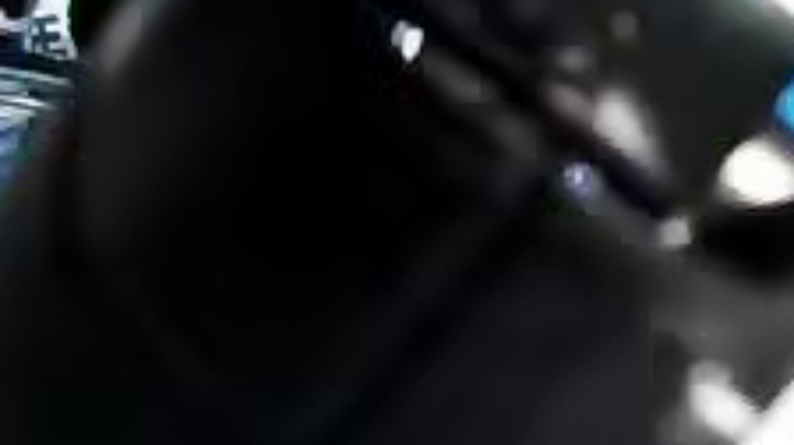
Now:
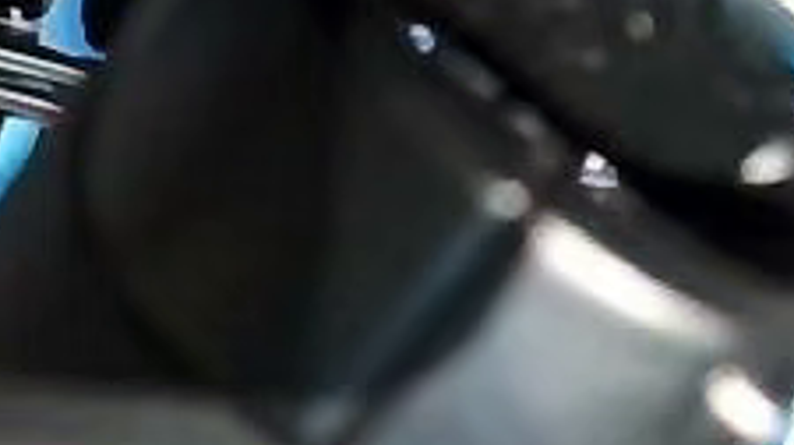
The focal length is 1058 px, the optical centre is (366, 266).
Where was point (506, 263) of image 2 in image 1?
moved
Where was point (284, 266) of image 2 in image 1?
moved
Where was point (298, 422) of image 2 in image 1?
moved
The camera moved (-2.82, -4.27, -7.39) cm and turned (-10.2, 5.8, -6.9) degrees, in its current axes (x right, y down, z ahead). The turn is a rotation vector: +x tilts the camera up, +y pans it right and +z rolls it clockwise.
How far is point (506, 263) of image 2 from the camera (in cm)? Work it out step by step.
In image 1: it moved, so can't triangulate
Depth by eye ≈ 4.8 cm
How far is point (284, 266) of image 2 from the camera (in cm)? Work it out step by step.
In image 1: it moved, so can't triangulate
Depth by eye ≈ 5.0 cm
